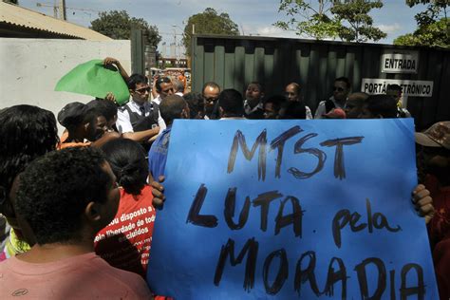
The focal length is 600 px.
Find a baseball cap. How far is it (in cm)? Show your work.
Pixel: (72, 114)
Edges: (59, 121), (87, 106)
Size in the image = √((87 − 59)² + (121 − 106)²) = 32 px
True size ≈ 20.9 cm
Depth = focal length × true size / size in the image = 600 × 20.9 / 32 = 391.9 cm
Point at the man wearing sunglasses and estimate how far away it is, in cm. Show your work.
Pixel: (138, 112)
Edges: (138, 74), (140, 141)
Size in the image = √((140 − 138)² + (141 − 74)²) = 67 px
True size ≈ 55.1 cm
Depth = focal length × true size / size in the image = 600 × 55.1 / 67 = 493.4 cm
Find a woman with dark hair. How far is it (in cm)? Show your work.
Pixel: (130, 210)
Edges: (127, 270), (129, 140)
Size in the image = √((129 − 127)² + (270 − 140)²) = 130 px
True size ≈ 66.8 cm
Depth = focal length × true size / size in the image = 600 × 66.8 / 130 = 308.3 cm
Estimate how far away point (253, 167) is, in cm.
283.6
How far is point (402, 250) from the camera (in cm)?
277.3
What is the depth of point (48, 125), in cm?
300.6
